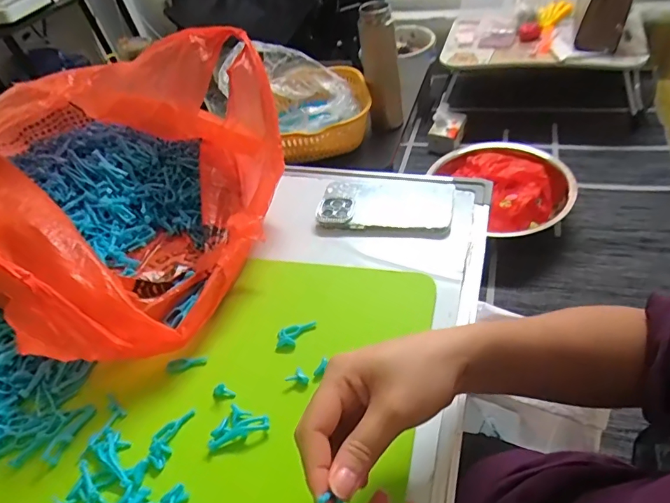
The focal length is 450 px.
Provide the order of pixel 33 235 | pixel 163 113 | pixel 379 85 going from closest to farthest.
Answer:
pixel 33 235 < pixel 163 113 < pixel 379 85

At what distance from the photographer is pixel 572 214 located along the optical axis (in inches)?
43.19

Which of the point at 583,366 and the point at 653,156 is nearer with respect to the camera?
the point at 583,366

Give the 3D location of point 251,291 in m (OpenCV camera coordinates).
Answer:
(-0.088, 0.043, 0.492)

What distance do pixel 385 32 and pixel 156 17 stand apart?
59.95 inches

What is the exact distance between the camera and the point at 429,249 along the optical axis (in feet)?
1.627

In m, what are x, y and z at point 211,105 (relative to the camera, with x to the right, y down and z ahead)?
(-0.233, -0.278, 0.886)

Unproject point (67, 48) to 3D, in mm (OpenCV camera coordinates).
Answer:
(-961, -734, 1724)

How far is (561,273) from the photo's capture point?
39.16 inches

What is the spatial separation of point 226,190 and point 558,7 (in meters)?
1.179

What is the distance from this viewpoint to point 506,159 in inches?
43.23

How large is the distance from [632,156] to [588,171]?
12.8 cm

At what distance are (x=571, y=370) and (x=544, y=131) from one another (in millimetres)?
1226

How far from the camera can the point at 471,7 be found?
4.648ft

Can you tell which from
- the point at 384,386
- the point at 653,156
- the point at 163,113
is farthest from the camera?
the point at 653,156

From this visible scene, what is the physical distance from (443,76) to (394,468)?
1.465m

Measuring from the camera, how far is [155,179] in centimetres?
60.2

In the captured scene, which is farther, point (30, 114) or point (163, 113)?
point (163, 113)

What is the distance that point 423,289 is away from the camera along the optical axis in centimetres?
46.0

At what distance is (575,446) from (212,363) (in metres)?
0.433

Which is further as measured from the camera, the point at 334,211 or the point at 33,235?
the point at 334,211

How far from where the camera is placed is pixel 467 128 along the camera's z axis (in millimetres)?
1351

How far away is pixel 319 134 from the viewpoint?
741mm
